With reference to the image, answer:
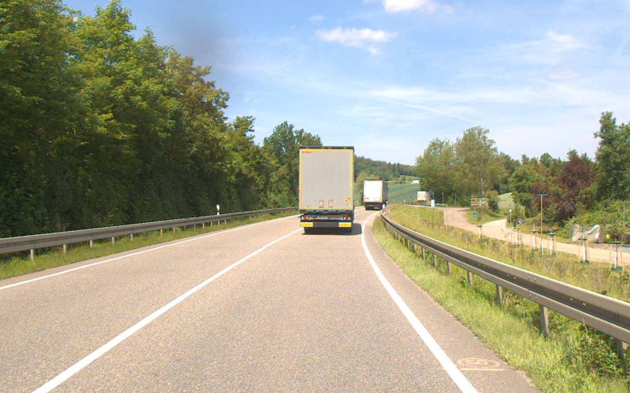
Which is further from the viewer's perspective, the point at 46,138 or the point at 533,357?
the point at 46,138

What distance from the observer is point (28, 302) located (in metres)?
11.2

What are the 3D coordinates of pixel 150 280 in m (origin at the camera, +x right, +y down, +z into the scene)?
(-3.22, 1.57, 14.10)

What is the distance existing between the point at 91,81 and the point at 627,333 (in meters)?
24.5

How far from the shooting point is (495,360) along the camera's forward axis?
7026mm

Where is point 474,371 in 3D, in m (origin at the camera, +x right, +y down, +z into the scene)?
(1.46, 1.53, 6.54)

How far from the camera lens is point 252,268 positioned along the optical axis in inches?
651

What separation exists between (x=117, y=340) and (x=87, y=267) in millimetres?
9618

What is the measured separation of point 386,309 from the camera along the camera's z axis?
34.1 feet

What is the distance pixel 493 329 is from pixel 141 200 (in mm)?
29013

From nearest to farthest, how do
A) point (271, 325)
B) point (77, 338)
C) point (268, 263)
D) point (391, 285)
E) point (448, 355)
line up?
1. point (448, 355)
2. point (77, 338)
3. point (271, 325)
4. point (391, 285)
5. point (268, 263)

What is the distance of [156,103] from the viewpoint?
1309 inches

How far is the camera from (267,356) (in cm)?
713

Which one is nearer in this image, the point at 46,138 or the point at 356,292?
the point at 356,292

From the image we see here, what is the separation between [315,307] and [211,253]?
433 inches

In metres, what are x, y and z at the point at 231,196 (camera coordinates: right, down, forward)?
(-6.98, -0.04, 59.89)

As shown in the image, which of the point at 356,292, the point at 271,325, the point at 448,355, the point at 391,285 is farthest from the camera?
the point at 391,285

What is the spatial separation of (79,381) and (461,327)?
15.5ft

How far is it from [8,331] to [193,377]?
3565 millimetres

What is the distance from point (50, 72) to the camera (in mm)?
23379

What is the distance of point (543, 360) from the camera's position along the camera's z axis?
6.51 metres

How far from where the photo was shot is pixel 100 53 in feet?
102

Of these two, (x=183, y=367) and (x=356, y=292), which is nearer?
(x=183, y=367)
